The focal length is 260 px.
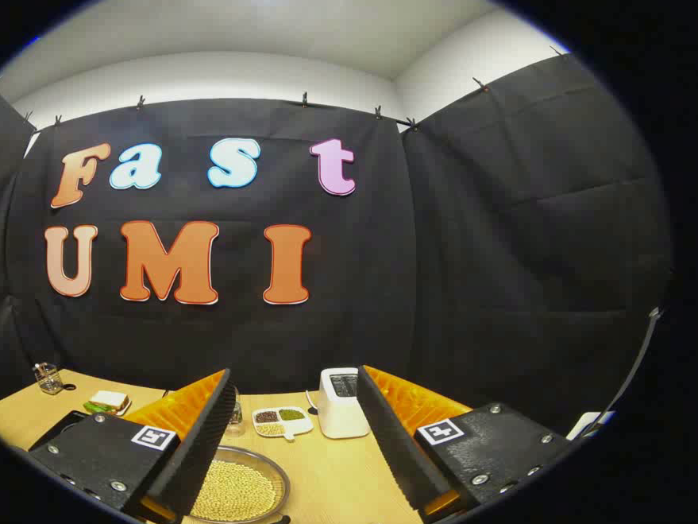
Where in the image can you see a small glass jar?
(235, 417)

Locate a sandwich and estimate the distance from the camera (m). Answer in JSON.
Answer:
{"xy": [106, 401], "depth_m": 0.333}

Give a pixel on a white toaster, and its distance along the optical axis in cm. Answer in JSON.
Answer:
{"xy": [341, 401], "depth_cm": 47.2}

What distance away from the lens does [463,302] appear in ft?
2.71

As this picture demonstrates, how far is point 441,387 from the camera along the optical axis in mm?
792

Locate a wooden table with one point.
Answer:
(337,477)

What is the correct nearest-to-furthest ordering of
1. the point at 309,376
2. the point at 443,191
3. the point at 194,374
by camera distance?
1. the point at 194,374
2. the point at 309,376
3. the point at 443,191

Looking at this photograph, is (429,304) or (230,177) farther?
(429,304)

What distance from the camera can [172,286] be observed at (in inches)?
26.32

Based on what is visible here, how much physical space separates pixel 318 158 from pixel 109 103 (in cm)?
181.4

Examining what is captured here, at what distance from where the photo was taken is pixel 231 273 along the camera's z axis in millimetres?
757

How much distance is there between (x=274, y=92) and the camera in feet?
4.95

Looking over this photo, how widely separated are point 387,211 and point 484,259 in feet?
1.45

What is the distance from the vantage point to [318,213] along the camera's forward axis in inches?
35.43

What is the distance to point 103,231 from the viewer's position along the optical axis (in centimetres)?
56.8

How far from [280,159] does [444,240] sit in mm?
717

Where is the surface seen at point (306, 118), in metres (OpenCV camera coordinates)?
(-0.149, -0.703, 0.937)

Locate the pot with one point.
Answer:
(237, 489)

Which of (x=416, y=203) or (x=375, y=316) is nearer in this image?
(x=375, y=316)

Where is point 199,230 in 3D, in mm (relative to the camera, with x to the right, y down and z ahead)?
(-474, -116, 713)

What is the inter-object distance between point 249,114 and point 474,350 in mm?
1319

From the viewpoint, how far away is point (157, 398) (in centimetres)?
49.6

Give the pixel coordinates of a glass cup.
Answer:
(49, 378)
